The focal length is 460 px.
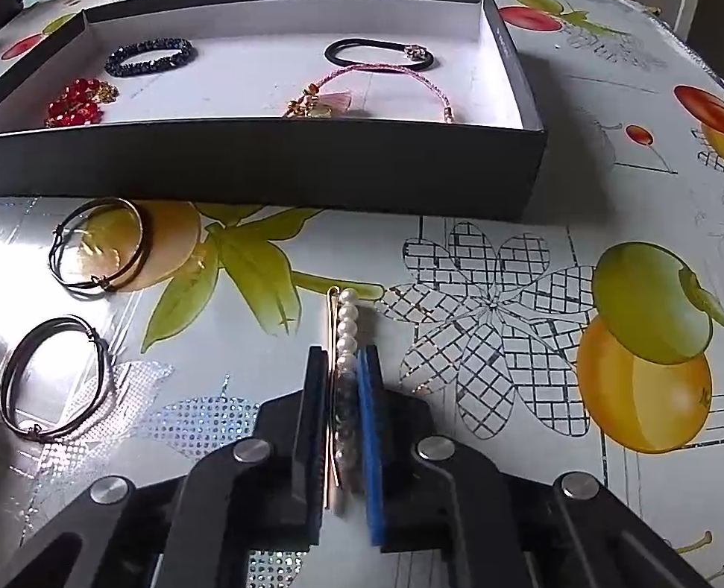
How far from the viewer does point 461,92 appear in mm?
220

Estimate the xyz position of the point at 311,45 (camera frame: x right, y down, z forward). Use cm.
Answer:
(-3.0, -15.3, 25.4)

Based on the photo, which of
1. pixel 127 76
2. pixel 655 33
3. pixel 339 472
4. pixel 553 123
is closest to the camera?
pixel 339 472

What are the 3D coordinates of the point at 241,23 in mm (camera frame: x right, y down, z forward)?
(-81, -181, 263)

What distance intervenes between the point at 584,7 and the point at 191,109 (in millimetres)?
355

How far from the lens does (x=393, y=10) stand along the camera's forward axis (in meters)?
0.25

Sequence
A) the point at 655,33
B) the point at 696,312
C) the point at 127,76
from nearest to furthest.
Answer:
the point at 696,312, the point at 127,76, the point at 655,33

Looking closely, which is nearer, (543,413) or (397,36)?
(543,413)

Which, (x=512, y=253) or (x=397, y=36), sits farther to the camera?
(x=397, y=36)

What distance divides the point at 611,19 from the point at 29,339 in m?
0.47

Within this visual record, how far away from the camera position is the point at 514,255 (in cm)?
16.0

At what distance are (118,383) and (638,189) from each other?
22.5cm

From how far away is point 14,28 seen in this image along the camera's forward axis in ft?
1.25

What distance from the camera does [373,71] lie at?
232 mm

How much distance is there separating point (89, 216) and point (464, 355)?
16.6 centimetres

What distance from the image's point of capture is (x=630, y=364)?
13.3 centimetres

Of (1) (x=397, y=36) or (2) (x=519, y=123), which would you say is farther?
(1) (x=397, y=36)

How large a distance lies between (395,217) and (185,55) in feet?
0.64

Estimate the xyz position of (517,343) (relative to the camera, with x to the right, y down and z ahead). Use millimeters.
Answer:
(49, 16, 140)

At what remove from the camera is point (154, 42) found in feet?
0.88

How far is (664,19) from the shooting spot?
1.12m

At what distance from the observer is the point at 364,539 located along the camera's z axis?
0.11 metres

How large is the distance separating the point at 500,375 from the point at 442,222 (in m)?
0.06
